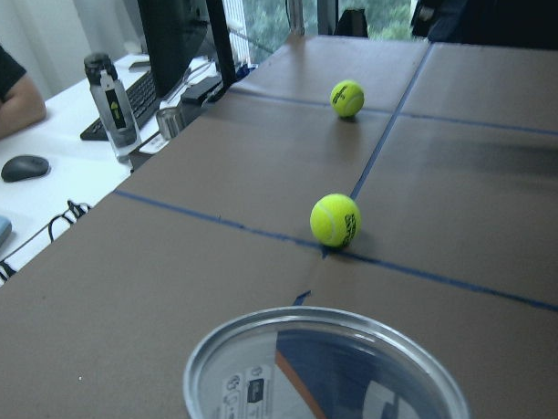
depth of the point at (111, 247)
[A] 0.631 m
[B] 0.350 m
[A]
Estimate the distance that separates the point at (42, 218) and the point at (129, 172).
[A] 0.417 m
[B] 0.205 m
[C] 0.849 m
[B]
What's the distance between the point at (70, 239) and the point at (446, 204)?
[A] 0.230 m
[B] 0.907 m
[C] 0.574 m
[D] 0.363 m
[C]
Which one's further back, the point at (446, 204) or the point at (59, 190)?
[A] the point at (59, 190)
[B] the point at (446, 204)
[A]
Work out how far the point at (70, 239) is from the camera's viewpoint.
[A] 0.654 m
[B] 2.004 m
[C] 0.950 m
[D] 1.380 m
[A]
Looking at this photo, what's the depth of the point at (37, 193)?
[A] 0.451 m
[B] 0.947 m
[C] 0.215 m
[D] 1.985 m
[B]
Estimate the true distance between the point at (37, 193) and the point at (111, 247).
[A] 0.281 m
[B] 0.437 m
[B]
